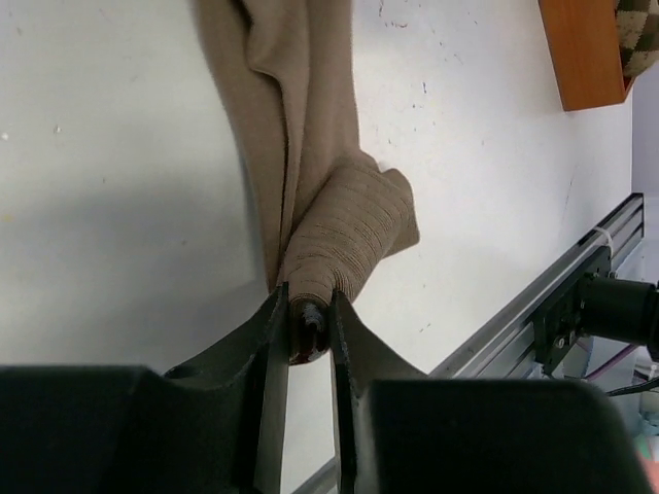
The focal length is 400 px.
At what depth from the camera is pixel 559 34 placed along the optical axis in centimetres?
33.8

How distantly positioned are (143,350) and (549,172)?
0.37m

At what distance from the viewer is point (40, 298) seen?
0.12m

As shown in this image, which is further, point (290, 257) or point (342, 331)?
point (290, 257)

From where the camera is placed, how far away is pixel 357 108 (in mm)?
207

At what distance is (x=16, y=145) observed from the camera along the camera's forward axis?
11.8cm

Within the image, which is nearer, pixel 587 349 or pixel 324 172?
pixel 324 172

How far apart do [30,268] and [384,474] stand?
0.13m

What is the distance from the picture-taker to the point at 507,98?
0.31 meters

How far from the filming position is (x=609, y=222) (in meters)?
0.51

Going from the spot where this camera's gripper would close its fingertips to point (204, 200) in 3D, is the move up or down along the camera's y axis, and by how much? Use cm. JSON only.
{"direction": "up", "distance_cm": 3.7}

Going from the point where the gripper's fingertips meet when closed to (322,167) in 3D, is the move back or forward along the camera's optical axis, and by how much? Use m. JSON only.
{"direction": "forward", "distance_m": 0.027}

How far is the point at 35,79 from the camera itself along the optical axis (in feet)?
0.39

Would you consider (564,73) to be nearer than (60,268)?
No

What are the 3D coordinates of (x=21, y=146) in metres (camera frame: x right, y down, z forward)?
(-0.091, -0.031, 0.119)

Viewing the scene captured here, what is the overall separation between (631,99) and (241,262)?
0.61m

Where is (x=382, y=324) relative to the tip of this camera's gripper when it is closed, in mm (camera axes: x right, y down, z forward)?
(37, 26, 84)

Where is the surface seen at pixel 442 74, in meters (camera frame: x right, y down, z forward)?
(0.072, -0.110, 0.252)

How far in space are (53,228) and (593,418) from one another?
0.14 meters

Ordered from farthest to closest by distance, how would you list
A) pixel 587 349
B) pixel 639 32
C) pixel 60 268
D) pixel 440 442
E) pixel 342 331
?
1. pixel 587 349
2. pixel 639 32
3. pixel 60 268
4. pixel 342 331
5. pixel 440 442

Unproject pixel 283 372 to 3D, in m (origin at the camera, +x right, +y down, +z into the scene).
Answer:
(-0.012, 0.033, 0.108)

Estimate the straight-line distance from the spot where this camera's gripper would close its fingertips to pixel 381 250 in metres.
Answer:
0.04

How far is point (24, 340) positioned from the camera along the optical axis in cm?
12.3

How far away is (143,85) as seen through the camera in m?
0.14

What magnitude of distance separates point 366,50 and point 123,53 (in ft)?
0.40

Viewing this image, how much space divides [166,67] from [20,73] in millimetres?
44

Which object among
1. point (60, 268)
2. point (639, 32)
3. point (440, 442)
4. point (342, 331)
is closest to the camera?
point (440, 442)
